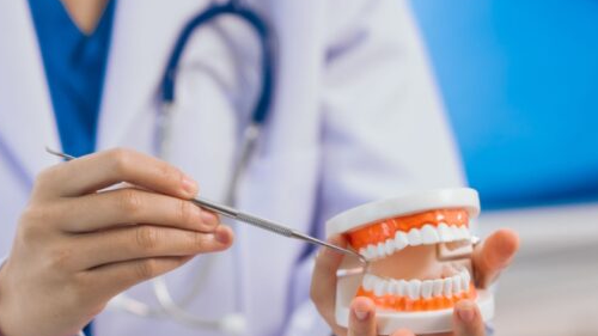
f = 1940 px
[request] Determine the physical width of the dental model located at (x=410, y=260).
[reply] 0.071 m.
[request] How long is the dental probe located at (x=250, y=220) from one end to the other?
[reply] 0.162 m.
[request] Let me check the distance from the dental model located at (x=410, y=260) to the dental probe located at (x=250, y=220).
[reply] 0.094 m.
